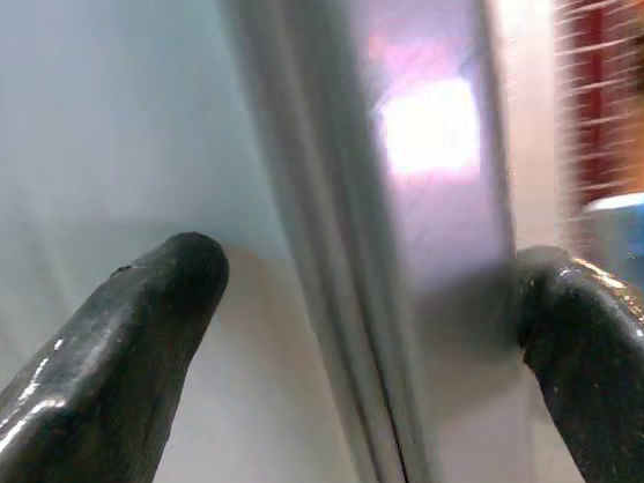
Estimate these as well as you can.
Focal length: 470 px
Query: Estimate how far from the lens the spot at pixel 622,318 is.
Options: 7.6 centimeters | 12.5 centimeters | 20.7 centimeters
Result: 7.6 centimeters
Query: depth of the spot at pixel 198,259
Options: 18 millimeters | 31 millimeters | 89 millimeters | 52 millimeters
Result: 89 millimeters
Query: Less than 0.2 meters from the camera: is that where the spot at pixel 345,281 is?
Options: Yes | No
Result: Yes
